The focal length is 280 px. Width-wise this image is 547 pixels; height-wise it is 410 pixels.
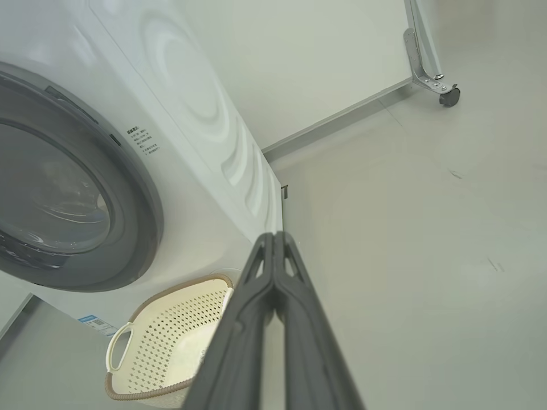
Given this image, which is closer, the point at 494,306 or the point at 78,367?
the point at 494,306

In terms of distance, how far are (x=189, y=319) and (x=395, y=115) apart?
93.2 centimetres

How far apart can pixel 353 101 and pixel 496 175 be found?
57.2cm

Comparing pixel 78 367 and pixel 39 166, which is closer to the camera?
pixel 39 166

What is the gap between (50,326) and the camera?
1070 millimetres

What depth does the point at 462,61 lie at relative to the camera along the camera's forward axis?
104.6cm

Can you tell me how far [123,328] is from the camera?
593 mm

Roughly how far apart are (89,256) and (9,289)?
94.9 centimetres

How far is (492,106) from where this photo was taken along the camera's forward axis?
2.570 ft

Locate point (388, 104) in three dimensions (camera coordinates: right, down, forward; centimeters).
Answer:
(44.9, -39.2, 108.2)

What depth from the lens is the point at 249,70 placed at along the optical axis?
949 mm

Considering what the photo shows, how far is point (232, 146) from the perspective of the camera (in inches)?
25.43

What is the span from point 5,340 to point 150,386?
1122mm

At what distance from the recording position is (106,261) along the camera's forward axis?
0.553 metres

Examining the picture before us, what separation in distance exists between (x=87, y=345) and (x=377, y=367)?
0.877m

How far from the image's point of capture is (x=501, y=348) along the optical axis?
38.3cm

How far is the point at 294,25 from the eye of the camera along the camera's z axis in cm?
88.2

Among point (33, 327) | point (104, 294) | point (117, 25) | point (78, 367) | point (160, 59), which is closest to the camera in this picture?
point (117, 25)

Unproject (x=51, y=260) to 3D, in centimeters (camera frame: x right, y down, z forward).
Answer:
(-46.6, 11.7, 58.0)

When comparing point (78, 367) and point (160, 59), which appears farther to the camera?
point (78, 367)

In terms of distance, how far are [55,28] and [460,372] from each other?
0.702 metres

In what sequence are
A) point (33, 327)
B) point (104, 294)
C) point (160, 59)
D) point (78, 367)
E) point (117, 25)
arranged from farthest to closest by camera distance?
point (33, 327) > point (78, 367) > point (104, 294) > point (160, 59) > point (117, 25)

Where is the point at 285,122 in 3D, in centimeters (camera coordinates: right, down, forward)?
(4.3, -31.4, 106.6)
